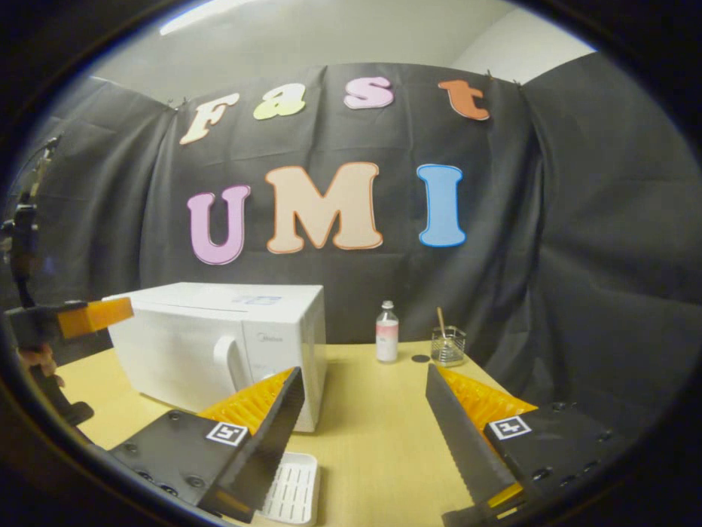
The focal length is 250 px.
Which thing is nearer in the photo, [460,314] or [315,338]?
[315,338]

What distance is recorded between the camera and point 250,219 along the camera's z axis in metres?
0.74

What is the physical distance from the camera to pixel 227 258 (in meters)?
0.75

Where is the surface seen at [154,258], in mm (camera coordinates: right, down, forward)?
(-844, -33, 787)

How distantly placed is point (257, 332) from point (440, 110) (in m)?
0.94

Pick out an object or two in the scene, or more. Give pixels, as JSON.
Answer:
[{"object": "white tray", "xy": [292, 490]}]

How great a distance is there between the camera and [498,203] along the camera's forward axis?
0.67 metres

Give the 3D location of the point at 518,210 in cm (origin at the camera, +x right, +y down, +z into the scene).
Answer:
(57.1, -21.1, 67.4)

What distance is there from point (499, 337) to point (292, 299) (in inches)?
28.94

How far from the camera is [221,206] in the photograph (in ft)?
2.46

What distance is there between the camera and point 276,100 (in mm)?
728

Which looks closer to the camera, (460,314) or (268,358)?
(268,358)

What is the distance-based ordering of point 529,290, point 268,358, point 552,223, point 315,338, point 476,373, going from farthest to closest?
point 529,290 → point 552,223 → point 476,373 → point 315,338 → point 268,358

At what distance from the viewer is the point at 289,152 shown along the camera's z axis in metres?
0.72

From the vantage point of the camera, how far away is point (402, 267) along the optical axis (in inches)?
28.19

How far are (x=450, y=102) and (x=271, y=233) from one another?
2.802ft

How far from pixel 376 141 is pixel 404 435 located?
34.33 inches

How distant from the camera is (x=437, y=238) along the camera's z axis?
27.64 inches
